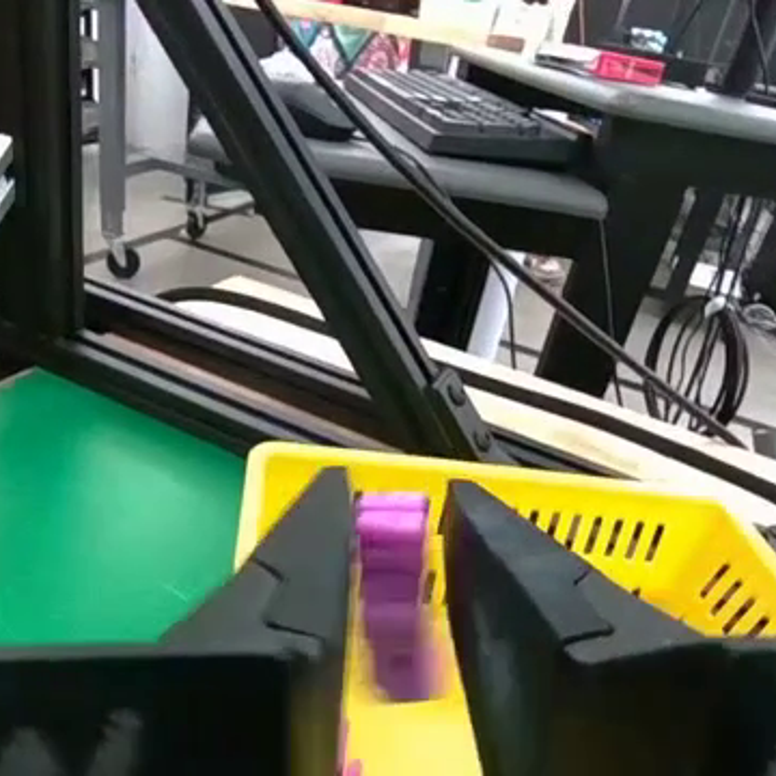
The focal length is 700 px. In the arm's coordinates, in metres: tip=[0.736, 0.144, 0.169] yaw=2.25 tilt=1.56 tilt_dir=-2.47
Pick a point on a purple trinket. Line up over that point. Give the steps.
Purple trinket: pixel (389, 565)
Going straight down, the gripper lands at: (400, 510)
Offset right in the picture ≈ -0.001 m
Offset up in the picture ≈ -0.006 m
Picture right, in the arm's axes = (cos(yaw), sin(yaw)) = (cos(2.25), sin(2.25)) = (-0.628, 0.778)
Picture up, in the arm's axes = (-sin(yaw), cos(yaw)) = (-0.778, -0.628)
Move = offset right · picture right + offset up · picture up = -0.001 · (-0.628, 0.778) + (-0.006) · (-0.778, -0.628) = (0.005, 0.003) m
Goal = tip + move = (0.736, 0.144) + (0.005, 0.003) = (0.741, 0.147) m
Distance to move = √(0.005² + 0.003²) = 0.006 m
Already lined up (within 0.02 m)? 0.006 < 0.02, so yes
